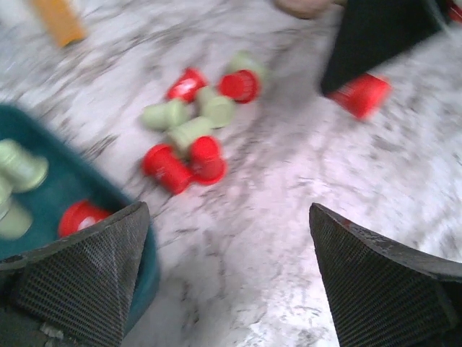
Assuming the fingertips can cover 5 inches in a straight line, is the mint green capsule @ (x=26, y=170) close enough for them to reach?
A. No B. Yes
A
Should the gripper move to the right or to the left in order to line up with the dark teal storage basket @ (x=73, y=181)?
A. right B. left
B
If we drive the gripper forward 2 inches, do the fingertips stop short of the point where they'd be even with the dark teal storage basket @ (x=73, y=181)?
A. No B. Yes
B
